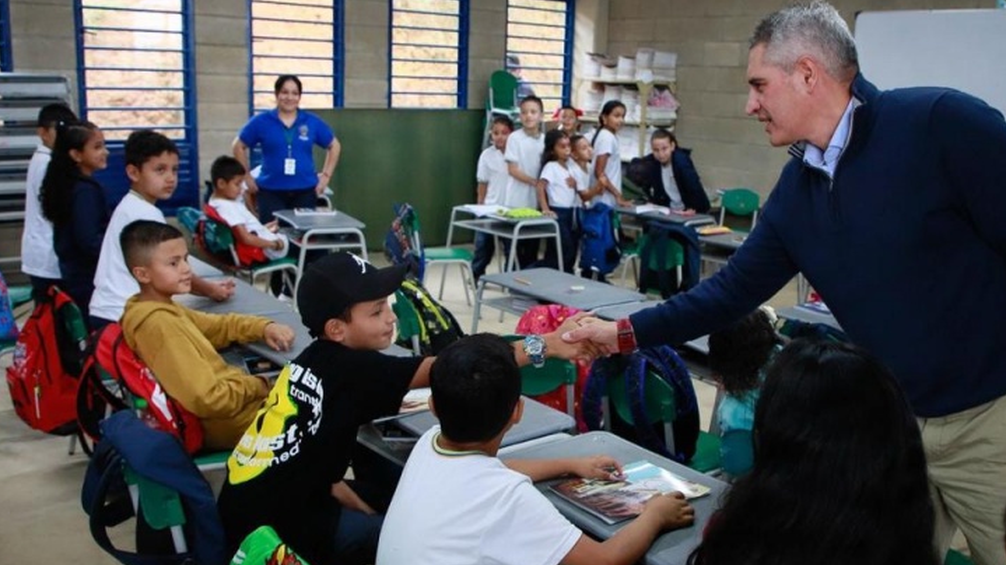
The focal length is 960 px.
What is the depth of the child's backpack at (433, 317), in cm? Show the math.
Edges: (403, 280), (461, 337)
Real span ≈ 29.4 cm
Apparent span = √((461 - 403)² + (337 - 280)²) = 81 px
Distance from the camera = focal length × real span / apparent span = 960 × 29.4 / 81 = 348.4 cm
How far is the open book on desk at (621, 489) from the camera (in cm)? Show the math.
Edges: (553, 489), (709, 491)
Real span ≈ 30.8 cm
Apparent span = √((709 - 553)² + (491 - 489)²) = 156 px
Distance from the camera = focal length × real span / apparent span = 960 × 30.8 / 156 = 189.5 cm
